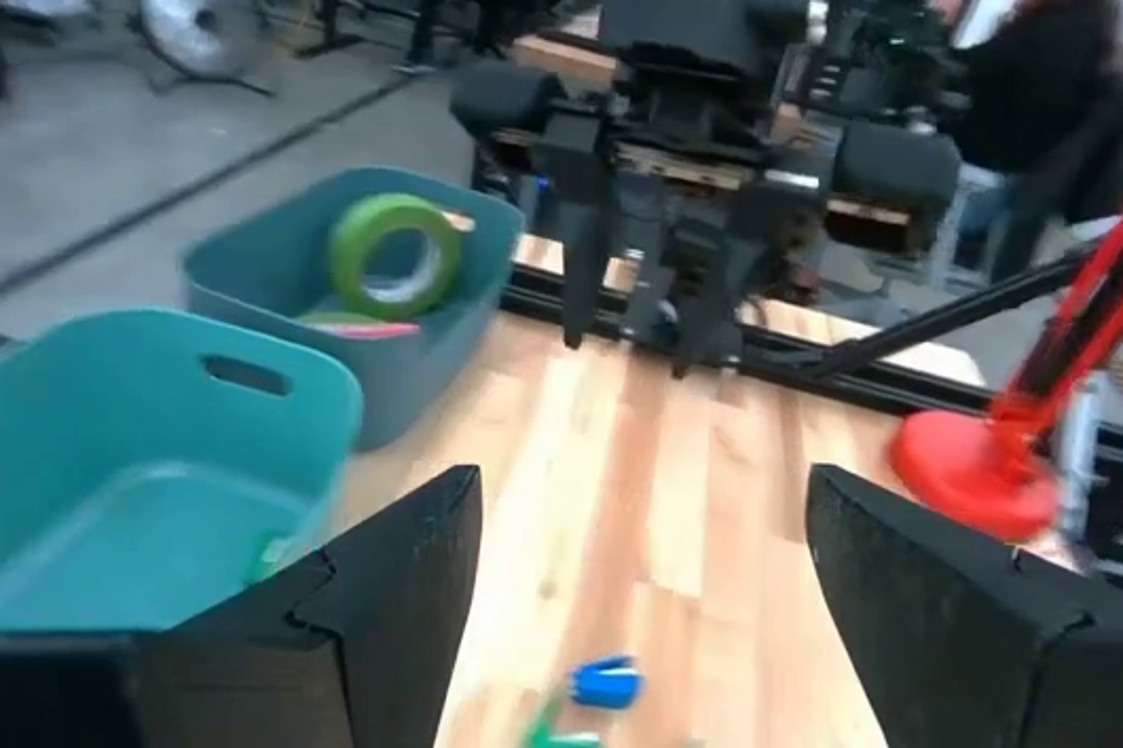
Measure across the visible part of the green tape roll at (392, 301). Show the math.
Real span ≈ 12.1 cm
Opposite edges: (330, 257), (459, 257)
Span in the image = 459 - 330 = 129 px
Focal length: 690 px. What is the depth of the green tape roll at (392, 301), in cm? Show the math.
Distance from the camera = focal length × real span / span in the image = 690 × 12.1 / 129 = 64.7 cm
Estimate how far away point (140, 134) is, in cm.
278.7
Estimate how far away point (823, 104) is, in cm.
184.1
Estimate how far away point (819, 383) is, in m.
0.698
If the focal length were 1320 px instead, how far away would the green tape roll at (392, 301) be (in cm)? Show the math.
Distance from the camera = focal length × real span / span in the image = 1320 × 12.1 / 129 = 123.8 cm
